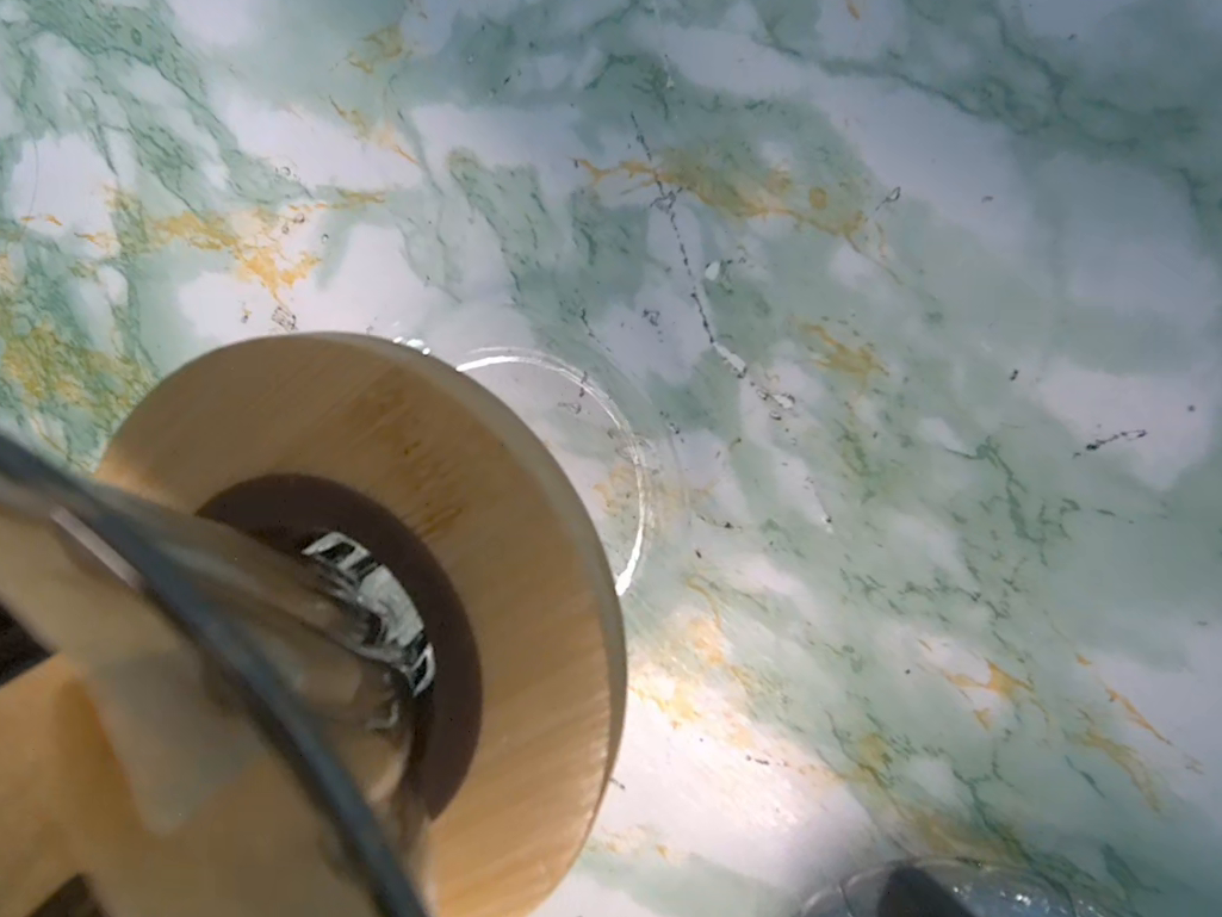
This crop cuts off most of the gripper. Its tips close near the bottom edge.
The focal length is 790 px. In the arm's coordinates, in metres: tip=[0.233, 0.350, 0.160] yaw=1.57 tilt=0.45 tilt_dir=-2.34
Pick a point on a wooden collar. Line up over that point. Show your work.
Wooden collar: at (532, 630)
Spot straight below the gripper: (545, 789)
Gap right in the image ≈ -0.002 m
Gap up in the image ≈ 0.023 m
Image right, in the arm's axes = (cos(yaw), sin(yaw)) = (cos(1.57), sin(1.57)) = (0.001, 1.000)
Image up, in the arm's axes = (-sin(yaw), cos(yaw)) = (-1.000, 0.001)
Move = gap right × image right + gap up × image up = -0.002 × (0.001, 1.000) + 0.023 × (-1.000, 0.001) = (-0.023, -0.002) m
Goal = tip + move = (0.233, 0.350) + (-0.023, -0.002) = (0.210, 0.348) m
Distance to move = √((-0.023)² + (-0.002)²) = 0.023 m
Lined up before the move (within 0.02 m)? 0.023 ≥ 0.02, so no
